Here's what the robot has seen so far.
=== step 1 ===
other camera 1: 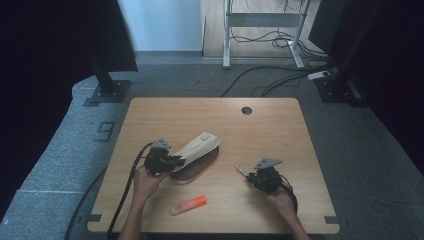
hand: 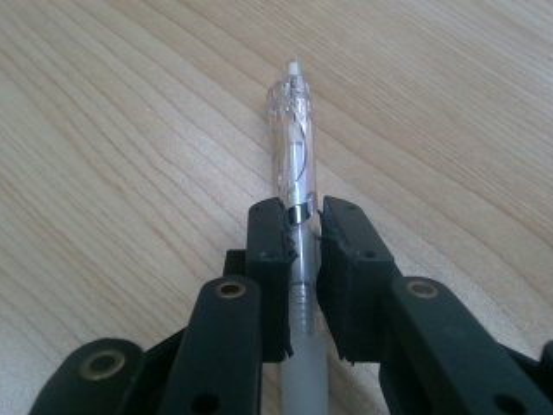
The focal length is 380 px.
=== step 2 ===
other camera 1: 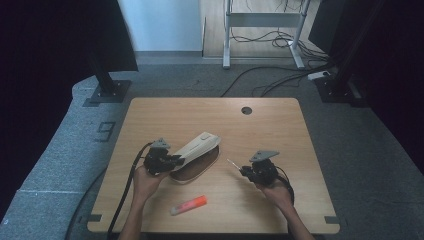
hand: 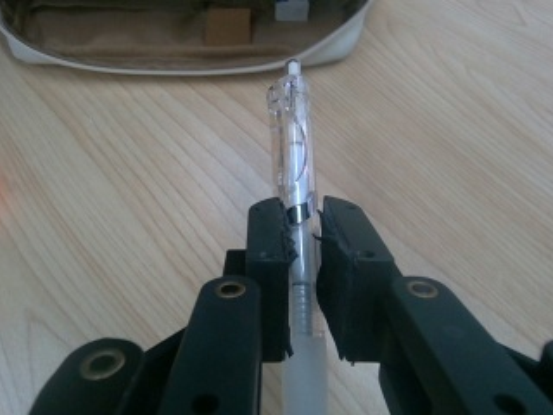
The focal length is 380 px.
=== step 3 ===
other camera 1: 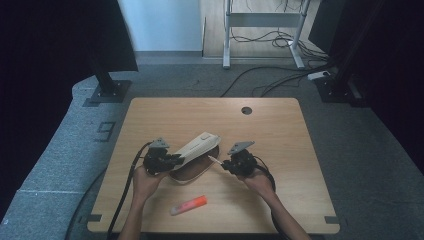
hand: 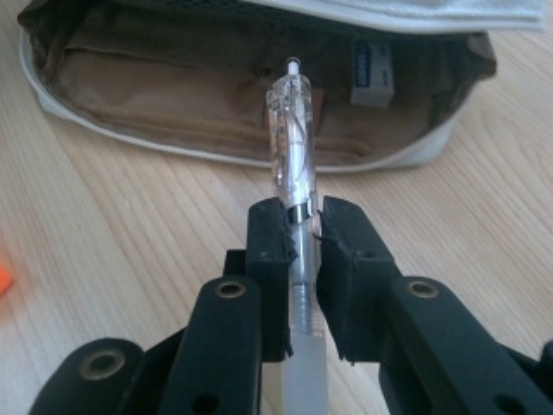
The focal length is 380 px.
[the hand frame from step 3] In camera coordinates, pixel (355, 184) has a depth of 170 mm.
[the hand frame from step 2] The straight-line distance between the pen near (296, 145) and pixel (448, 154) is 105 mm.
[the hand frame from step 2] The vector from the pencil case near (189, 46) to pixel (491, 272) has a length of 183 mm.
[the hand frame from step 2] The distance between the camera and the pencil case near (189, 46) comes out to 205 mm.
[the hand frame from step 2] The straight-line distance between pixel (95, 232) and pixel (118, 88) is 87 mm.
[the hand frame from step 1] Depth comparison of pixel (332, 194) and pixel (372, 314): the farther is pixel (332, 194).
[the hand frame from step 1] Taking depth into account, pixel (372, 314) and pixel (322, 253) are 20 mm apart.
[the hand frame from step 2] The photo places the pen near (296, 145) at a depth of 99 mm.
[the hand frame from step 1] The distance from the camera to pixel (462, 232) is 116 mm.
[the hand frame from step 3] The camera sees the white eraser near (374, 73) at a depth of 176 mm.
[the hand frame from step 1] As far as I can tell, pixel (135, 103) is 140 mm from the camera.
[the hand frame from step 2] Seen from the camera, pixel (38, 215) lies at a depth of 169 mm.
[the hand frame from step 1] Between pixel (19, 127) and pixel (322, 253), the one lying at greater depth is pixel (19, 127).
